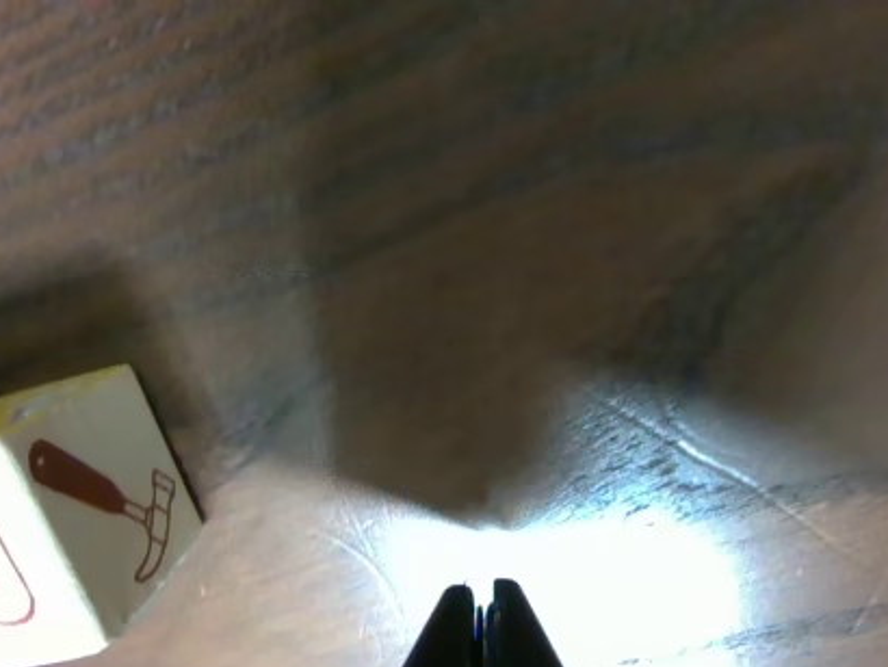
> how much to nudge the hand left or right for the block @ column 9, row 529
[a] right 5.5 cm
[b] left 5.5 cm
b
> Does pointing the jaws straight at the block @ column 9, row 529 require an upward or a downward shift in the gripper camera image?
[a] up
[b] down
a
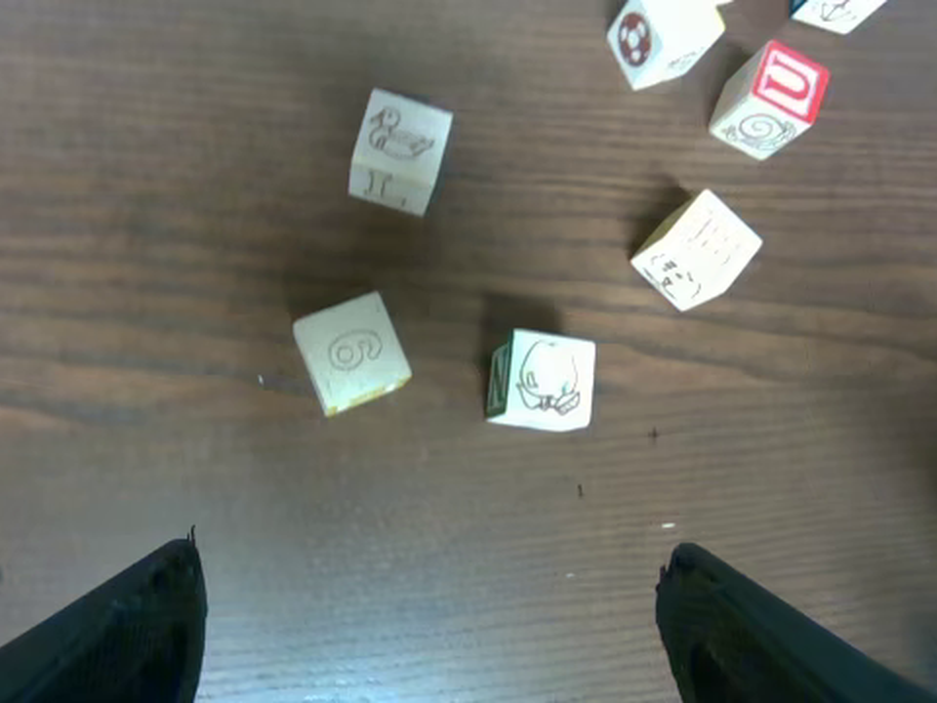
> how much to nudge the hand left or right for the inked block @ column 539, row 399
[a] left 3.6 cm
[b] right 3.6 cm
b
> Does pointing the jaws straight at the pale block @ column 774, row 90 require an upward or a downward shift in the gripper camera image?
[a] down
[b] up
b
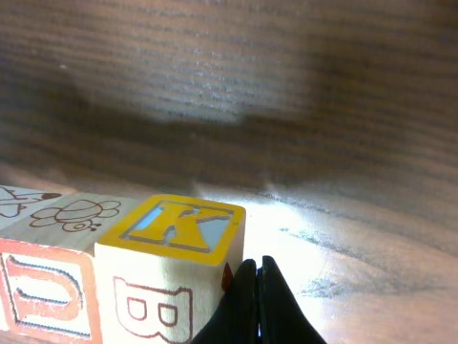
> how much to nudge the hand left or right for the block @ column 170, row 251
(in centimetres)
left 1.9 cm
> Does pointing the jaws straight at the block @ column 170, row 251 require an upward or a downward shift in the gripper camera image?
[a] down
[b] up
b
